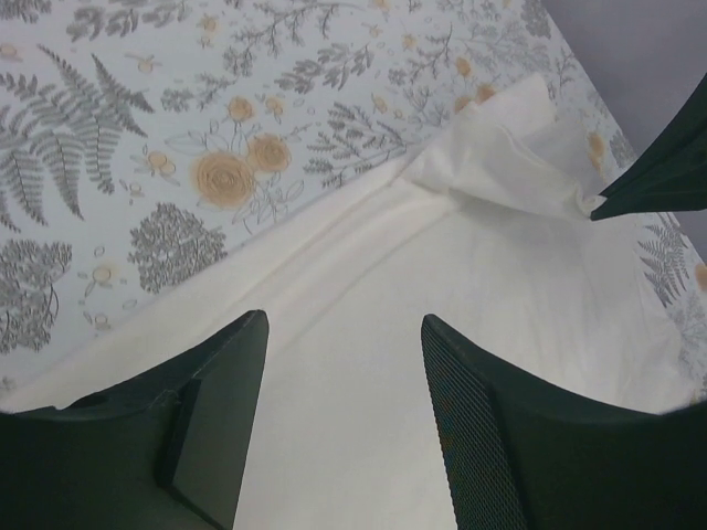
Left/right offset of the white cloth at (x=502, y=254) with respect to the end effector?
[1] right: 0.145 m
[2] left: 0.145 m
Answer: [1]
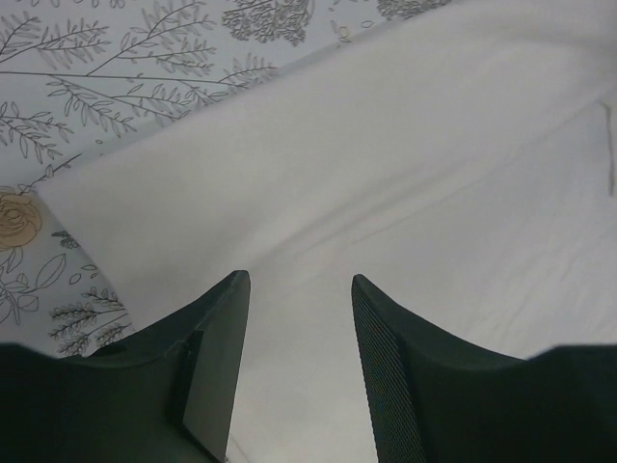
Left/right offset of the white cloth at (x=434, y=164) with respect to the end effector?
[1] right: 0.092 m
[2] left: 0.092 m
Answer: [1]
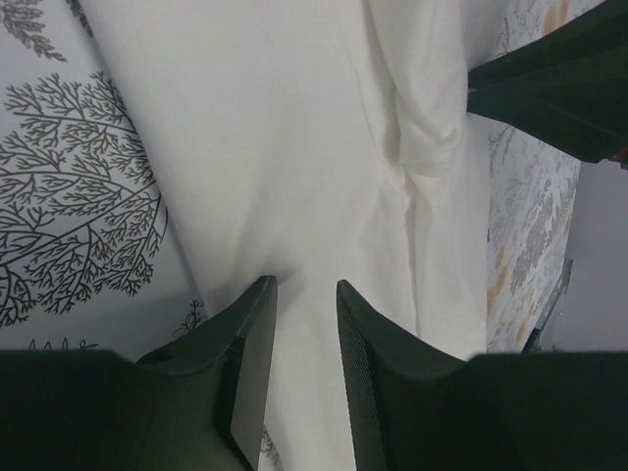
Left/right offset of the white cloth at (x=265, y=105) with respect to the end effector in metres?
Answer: left: 0.012 m
